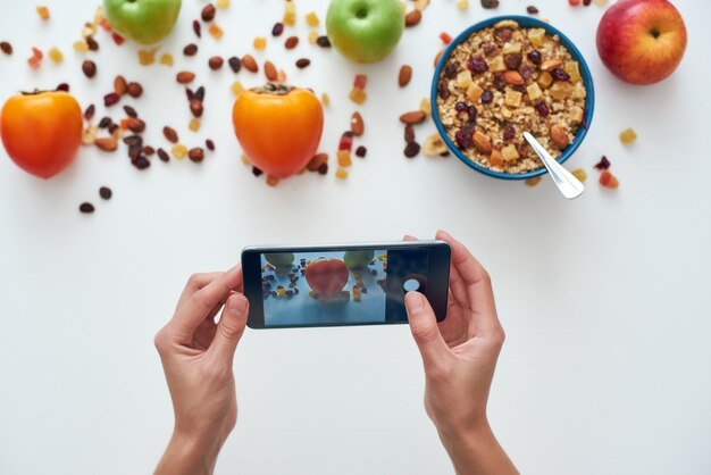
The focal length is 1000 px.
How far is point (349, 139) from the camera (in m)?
0.920
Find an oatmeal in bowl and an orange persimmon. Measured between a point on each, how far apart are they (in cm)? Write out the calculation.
Oatmeal in bowl: pixel (511, 96), depth ≈ 88.0 cm
Orange persimmon: pixel (278, 127), depth ≈ 85.5 cm
Offset in the image plane ≈ 20.6 cm
Depth offset = 88.0 - 85.5 = 2.5 cm
Straight-line distance = sqrt(offset in the image plane^2 + depth offset^2) = sqrt(20.6^2 + 2.5^2) = 20.8 cm
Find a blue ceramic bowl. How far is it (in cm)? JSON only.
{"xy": [525, 25], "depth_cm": 88.7}
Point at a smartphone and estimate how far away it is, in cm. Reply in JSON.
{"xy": [342, 282], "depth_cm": 79.6}
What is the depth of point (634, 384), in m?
0.948
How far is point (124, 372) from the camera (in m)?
0.944
